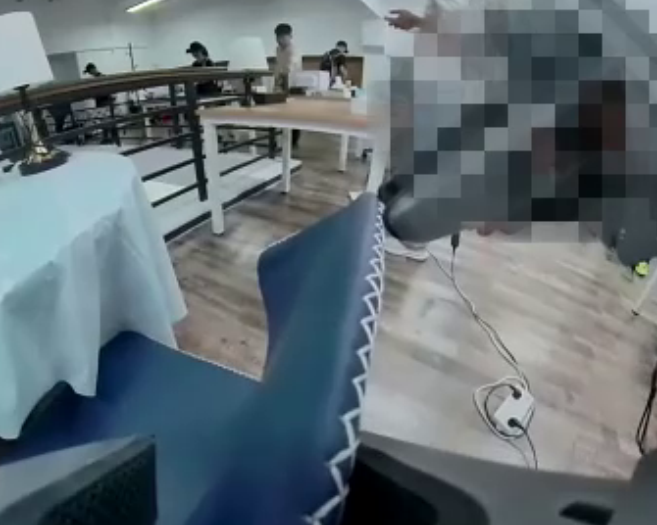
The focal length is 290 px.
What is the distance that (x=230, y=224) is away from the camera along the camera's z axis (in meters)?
1.922

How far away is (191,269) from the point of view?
4.727 ft

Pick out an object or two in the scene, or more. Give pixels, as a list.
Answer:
- backrest [301, 365]

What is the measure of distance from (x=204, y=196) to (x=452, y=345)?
1.778m

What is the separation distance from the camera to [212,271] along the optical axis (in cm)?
145.2

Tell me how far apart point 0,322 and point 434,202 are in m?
0.349

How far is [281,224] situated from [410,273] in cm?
89.6

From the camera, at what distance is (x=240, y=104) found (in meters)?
1.516

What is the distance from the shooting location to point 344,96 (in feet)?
9.244

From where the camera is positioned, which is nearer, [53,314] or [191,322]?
[53,314]

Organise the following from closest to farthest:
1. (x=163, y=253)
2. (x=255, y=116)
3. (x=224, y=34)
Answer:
(x=163, y=253) → (x=255, y=116) → (x=224, y=34)

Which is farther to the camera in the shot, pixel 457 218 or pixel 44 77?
pixel 44 77

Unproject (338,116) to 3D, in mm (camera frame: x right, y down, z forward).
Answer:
(64, -637, 1279)

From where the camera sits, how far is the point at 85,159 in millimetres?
536

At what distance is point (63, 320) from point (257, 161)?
2.934 meters

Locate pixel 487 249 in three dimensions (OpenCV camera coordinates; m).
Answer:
(1.114, -0.101, 2.097)

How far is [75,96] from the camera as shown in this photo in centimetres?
96.1

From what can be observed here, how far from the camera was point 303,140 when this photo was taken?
4512 mm
